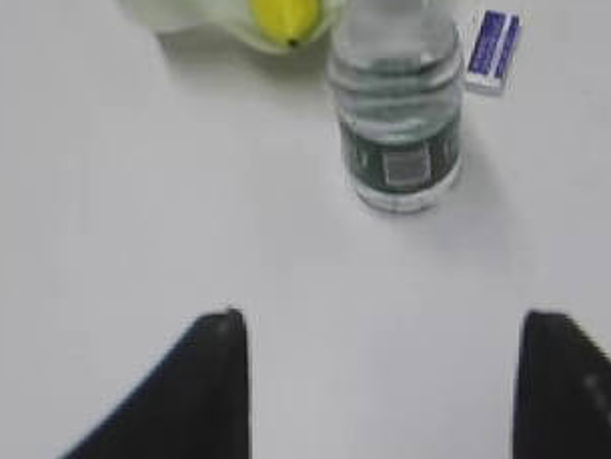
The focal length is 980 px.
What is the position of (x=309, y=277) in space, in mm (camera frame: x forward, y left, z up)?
(491, -2, -23)

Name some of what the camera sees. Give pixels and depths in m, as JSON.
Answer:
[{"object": "bottle", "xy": [395, 75], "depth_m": 0.383}]

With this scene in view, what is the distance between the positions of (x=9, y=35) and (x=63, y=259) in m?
0.156

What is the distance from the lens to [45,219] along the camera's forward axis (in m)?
0.526

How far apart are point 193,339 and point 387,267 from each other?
37.9 cm

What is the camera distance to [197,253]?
0.505 m

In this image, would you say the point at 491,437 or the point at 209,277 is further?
the point at 209,277

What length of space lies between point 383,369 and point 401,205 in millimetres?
78

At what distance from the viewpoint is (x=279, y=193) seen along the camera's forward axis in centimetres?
51.3

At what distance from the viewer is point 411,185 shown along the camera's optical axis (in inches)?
17.77

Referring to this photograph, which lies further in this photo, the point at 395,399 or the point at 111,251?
the point at 111,251

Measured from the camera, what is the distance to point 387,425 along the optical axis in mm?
455

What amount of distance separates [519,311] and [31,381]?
0.234m

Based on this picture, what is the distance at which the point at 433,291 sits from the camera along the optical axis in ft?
1.570

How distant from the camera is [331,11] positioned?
21.69 inches

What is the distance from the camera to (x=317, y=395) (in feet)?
1.525

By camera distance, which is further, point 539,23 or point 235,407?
point 539,23

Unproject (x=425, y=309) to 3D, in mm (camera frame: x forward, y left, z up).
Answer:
(475, -57, -38)
